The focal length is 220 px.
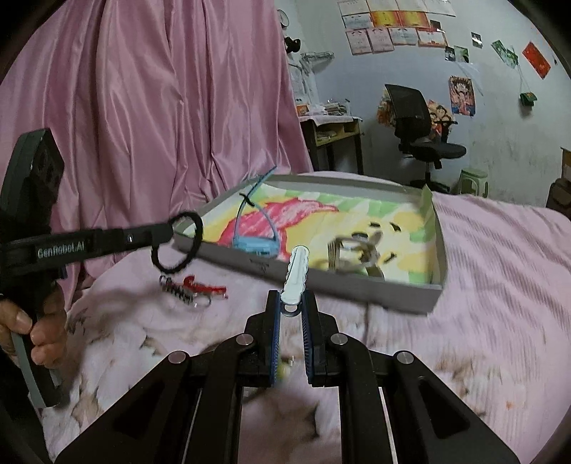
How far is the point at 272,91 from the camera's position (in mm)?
931

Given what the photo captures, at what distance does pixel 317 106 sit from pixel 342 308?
1.65 m

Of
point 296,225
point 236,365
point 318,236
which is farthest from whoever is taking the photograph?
point 296,225

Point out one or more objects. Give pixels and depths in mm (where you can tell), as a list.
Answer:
- wooden desk (331, 135): 1280 mm
- black office chair (417, 125): 1273 mm
- green stool (473, 180)
- pink curtain (160, 106): 511 mm
- white wall (500, 118)

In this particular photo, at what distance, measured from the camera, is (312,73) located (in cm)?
171.8

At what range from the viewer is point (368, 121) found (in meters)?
1.75

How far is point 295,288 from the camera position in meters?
0.12

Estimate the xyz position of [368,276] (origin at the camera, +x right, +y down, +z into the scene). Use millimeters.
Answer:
(73, 32, 188)

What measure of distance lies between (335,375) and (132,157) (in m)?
0.57

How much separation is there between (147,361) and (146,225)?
10.9 centimetres

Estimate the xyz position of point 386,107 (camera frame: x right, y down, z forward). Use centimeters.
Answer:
(90.6, -122.6, 158.8)

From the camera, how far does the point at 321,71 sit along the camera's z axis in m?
1.68

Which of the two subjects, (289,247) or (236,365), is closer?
(236,365)

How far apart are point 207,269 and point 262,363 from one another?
0.686 ft

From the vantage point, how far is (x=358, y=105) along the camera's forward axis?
5.618 feet

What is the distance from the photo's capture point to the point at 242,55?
847 mm

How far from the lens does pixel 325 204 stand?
14.81 inches

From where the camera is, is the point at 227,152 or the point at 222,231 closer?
the point at 222,231
